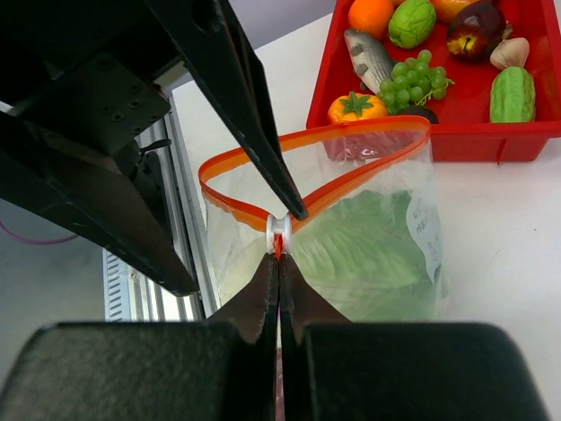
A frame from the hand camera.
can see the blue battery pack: 0
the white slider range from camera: 15 centimetres
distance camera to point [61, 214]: 12 centimetres
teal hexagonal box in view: 0
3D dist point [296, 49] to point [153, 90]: 59 centimetres
